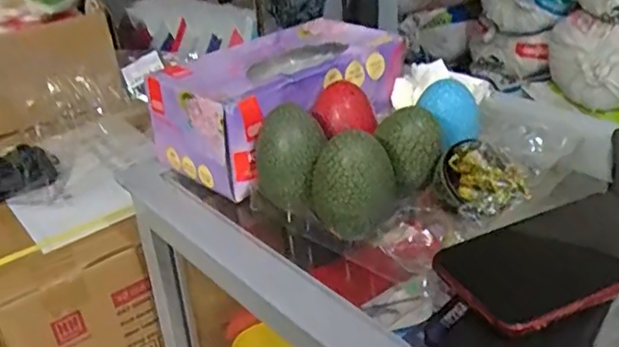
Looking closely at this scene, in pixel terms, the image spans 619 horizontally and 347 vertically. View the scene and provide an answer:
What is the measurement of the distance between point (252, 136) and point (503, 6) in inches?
66.59

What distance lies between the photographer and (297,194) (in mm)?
466

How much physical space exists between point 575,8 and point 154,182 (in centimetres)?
164.5

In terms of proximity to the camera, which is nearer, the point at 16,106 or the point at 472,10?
the point at 16,106

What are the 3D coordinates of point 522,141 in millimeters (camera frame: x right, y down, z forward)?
(194, -29, 543)

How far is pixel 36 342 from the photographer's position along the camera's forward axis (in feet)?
2.037

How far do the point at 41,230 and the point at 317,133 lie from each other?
50.4cm

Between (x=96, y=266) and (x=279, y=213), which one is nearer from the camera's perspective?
(x=279, y=213)

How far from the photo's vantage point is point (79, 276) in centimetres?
61.5

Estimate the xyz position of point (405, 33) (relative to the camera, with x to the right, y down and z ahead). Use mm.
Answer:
(353, -517, 2191)

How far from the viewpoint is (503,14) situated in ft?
6.462

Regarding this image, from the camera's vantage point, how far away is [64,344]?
63.6cm

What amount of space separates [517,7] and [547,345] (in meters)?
1.824

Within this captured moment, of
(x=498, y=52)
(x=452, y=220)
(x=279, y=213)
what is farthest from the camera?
(x=498, y=52)

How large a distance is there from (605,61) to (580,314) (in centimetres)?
168.3

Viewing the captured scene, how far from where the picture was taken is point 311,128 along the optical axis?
0.454m

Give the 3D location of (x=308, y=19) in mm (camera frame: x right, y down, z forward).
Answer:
(-1, -176, 679)

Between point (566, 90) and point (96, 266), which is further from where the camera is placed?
point (566, 90)

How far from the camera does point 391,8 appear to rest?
806 millimetres

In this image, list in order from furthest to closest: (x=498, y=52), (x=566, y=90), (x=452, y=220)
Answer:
(x=498, y=52)
(x=566, y=90)
(x=452, y=220)

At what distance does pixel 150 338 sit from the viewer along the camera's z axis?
694mm

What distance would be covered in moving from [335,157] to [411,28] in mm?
1923

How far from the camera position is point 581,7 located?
1766 mm
